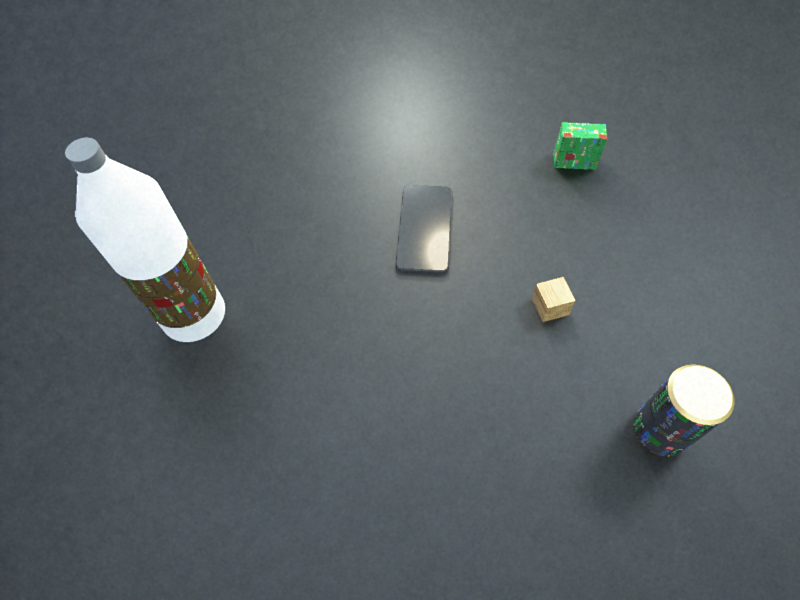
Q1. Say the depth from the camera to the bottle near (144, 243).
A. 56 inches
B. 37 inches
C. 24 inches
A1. C

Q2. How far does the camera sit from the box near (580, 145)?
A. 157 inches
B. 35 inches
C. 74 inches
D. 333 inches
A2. B

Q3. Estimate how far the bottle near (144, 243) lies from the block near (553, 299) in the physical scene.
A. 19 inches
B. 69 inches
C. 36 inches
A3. A

